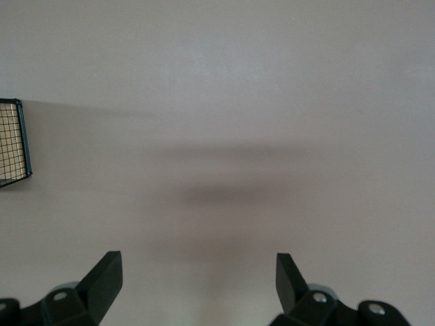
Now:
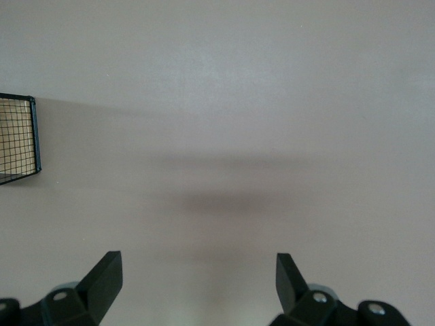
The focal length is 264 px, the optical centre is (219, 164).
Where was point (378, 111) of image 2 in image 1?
[374, 104]
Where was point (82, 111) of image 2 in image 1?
[71, 113]
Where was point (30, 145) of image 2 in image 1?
[18, 149]
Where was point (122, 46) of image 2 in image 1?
[109, 44]
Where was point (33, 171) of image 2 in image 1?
[23, 175]
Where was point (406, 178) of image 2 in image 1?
[402, 172]
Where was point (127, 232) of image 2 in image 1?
[122, 234]
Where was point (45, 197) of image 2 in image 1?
[37, 201]
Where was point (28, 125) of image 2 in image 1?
[16, 129]
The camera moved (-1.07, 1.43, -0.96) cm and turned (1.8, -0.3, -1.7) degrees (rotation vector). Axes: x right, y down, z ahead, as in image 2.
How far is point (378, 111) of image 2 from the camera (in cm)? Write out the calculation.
Match in image 1: (374, 104)
Lens distortion: small
Corrected for the turn = (374, 104) rotated by (-1.8, 0.3, 1.7) degrees = (376, 117)
Parallax in y = 117 − 111 = 6 px, too small to triangulate
Depth ≈ 53.9 cm
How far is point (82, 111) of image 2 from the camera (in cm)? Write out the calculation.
Match in image 1: (71, 113)
Lens distortion: small
Corrected for the turn = (71, 113) rotated by (-1.8, 0.3, 1.7) degrees = (75, 117)
Parallax in x = 75 − 82 = -7 px, too small to triangulate
Depth ≈ 54.3 cm
